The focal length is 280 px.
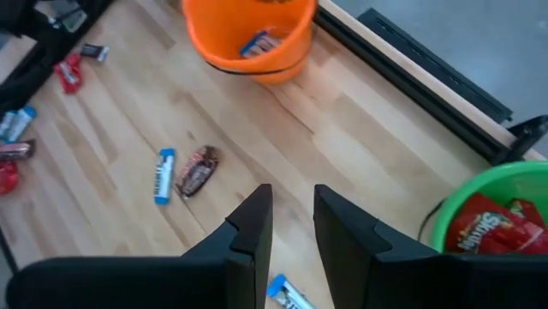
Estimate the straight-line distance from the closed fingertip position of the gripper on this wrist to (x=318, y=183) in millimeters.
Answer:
302

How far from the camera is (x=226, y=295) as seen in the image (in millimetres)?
35

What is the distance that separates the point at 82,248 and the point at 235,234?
0.584 meters

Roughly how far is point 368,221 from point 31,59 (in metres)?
0.810

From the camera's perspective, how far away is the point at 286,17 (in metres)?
0.433

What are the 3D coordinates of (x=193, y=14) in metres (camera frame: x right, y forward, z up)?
(-0.101, 0.353, 0.176)

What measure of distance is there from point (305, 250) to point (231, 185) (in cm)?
14.9

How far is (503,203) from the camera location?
0.310m

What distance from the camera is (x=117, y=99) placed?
0.543 meters

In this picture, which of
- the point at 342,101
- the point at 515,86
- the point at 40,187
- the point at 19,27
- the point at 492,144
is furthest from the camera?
the point at 515,86

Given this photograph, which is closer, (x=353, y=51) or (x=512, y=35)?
(x=353, y=51)

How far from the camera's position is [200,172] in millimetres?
443

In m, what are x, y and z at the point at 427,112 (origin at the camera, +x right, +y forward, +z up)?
(0.212, 0.376, 0.054)

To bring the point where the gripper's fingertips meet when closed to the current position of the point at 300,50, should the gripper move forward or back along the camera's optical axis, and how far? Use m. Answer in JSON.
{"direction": "forward", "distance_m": 0.242}

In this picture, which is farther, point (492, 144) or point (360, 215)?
point (492, 144)

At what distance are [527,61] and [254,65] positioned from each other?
1276mm

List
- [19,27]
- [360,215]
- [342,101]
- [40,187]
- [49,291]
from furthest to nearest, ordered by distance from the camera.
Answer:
[40,187] → [19,27] → [342,101] → [360,215] → [49,291]

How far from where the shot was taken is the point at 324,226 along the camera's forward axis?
92 millimetres

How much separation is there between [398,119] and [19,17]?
2.199 feet

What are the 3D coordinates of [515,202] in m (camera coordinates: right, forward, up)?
(0.263, 0.298, -0.054)

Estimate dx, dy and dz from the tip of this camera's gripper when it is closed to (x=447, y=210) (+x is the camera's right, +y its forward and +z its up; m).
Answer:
(0.139, 0.127, -0.031)

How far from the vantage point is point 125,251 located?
482mm

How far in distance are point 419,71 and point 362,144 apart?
0.413 feet

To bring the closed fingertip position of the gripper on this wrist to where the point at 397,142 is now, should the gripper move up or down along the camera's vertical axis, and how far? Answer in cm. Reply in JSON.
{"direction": "up", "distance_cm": 3.3}

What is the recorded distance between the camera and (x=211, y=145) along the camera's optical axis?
1.529 ft

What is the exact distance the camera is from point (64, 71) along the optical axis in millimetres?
581

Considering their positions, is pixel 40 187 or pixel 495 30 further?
pixel 495 30
